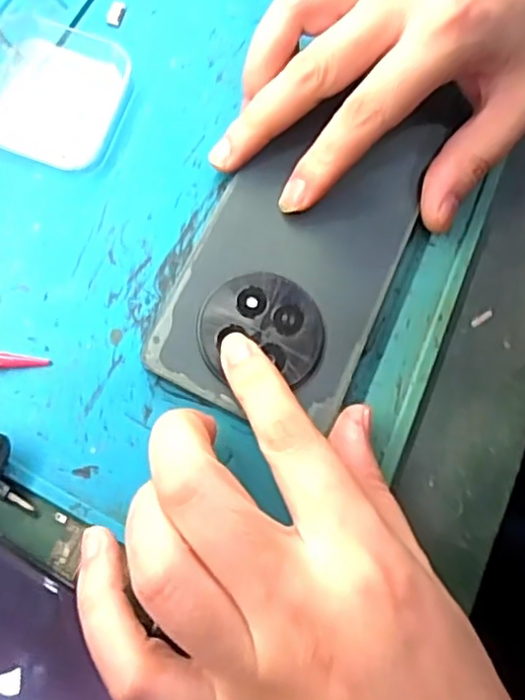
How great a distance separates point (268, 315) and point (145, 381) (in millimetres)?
54

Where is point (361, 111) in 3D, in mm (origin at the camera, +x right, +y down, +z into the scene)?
(37, -91, 234)

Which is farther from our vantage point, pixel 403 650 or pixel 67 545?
pixel 67 545

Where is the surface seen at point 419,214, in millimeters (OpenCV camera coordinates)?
(64, -58, 269)

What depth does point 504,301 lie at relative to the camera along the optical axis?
276 mm

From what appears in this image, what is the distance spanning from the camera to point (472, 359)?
27.0cm

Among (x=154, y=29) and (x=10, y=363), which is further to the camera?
(x=154, y=29)

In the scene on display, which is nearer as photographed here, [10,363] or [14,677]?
[14,677]

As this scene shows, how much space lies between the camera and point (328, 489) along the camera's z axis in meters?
0.197

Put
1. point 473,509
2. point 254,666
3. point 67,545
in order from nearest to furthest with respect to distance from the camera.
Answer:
point 254,666, point 67,545, point 473,509

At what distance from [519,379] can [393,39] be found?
14.1cm

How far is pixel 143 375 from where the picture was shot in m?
0.246

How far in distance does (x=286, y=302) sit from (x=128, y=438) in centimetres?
7.9

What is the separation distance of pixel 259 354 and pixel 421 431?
0.073m

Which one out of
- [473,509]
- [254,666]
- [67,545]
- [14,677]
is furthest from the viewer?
[473,509]

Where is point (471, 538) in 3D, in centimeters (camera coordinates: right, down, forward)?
(7.2, 6.4, 25.2)

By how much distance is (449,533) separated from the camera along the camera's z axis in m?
0.251

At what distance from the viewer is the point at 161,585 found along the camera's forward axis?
0.172 metres

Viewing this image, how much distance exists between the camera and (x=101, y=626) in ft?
0.592

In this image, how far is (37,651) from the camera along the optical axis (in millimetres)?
205

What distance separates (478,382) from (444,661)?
0.369 ft

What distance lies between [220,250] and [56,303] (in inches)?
2.75

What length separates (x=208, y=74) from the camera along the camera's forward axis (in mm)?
280
